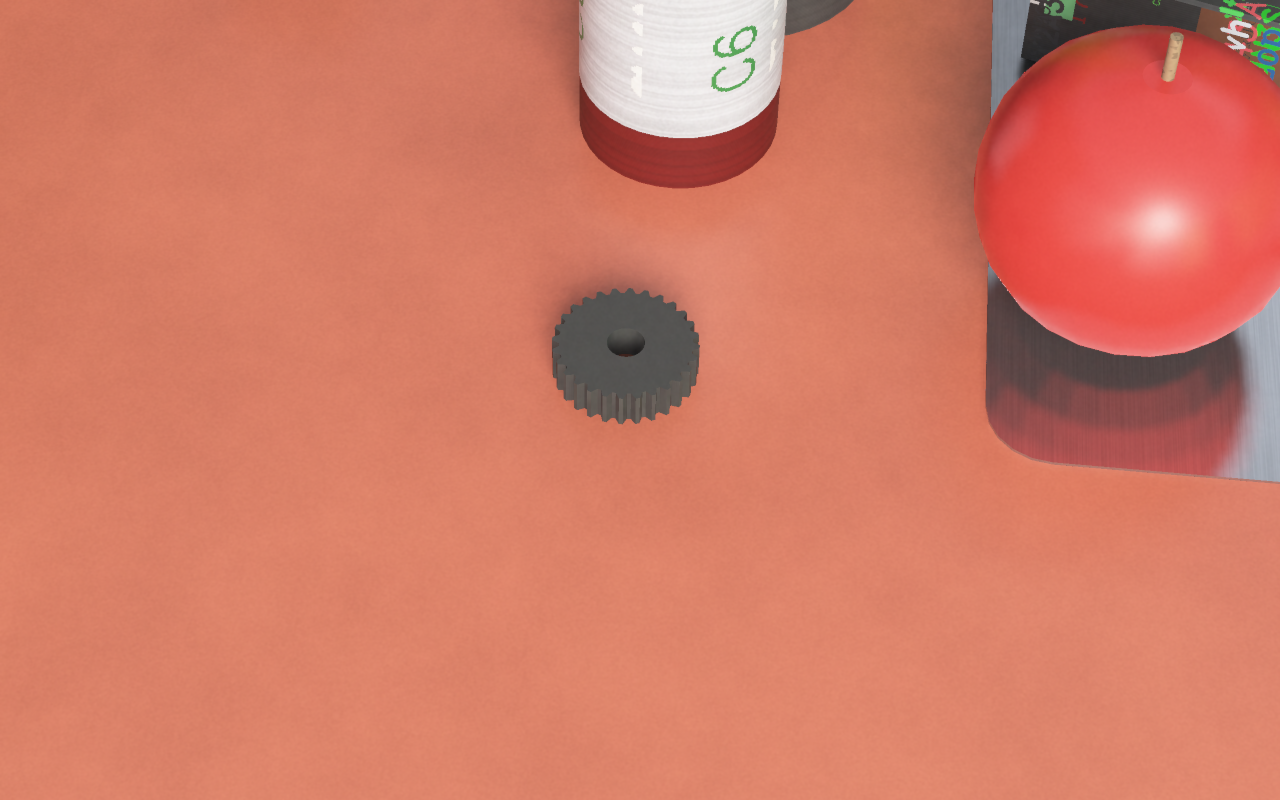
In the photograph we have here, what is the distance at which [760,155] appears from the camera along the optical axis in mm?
568

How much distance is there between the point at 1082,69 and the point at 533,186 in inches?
4.88

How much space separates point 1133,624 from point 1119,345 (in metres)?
0.06

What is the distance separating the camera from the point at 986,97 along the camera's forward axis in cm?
58.3

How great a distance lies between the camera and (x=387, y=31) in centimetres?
59.4

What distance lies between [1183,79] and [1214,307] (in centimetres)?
4.3

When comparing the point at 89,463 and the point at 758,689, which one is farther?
the point at 89,463

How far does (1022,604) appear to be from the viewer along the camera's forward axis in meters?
0.49

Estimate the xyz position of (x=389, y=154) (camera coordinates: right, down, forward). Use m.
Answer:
(-0.054, -0.053, 0.568)

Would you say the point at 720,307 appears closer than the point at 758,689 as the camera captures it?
No

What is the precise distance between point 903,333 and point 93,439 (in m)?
0.16

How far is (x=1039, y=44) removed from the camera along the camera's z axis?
584 millimetres

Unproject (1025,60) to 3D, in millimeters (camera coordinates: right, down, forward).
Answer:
(86, -76, 590)

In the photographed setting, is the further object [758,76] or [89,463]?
[758,76]

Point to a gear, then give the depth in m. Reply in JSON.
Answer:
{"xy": [620, 377], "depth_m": 0.518}

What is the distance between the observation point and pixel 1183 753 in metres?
0.47

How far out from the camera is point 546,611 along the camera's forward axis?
19.32 inches

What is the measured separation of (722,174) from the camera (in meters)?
0.56
